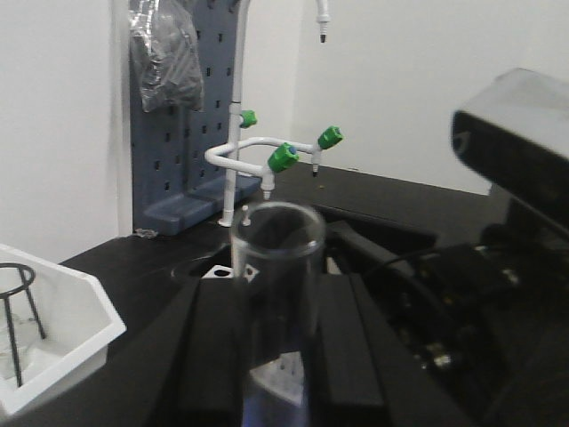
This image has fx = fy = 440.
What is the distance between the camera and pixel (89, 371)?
Approximately 515 millimetres.
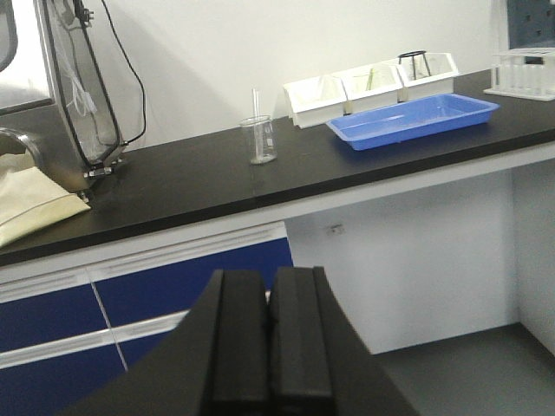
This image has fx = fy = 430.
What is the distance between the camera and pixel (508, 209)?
Approximately 1244 millimetres.
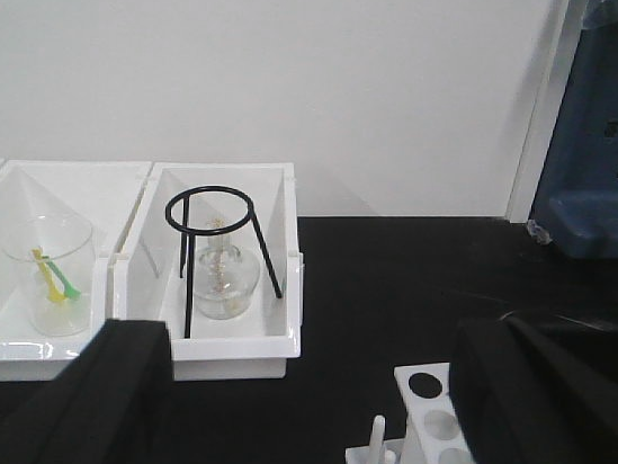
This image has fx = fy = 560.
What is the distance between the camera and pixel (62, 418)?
Approximately 81 millimetres.
